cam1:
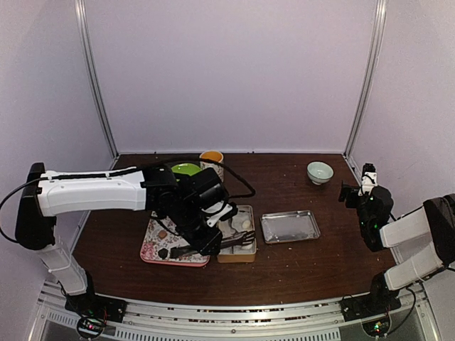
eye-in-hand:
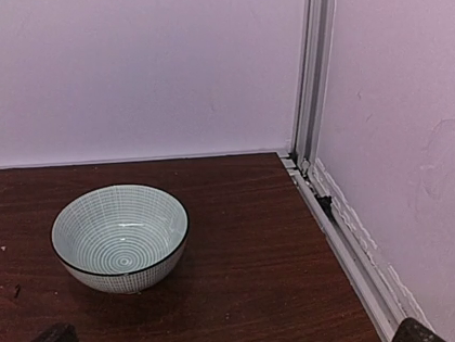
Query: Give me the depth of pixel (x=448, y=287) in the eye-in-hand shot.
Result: 10.2 inches
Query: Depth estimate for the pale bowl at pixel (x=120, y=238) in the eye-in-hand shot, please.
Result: 12.2 inches
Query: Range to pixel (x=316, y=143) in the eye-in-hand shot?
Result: 18.7 inches
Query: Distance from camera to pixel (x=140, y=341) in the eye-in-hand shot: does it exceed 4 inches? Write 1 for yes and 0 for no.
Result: 1
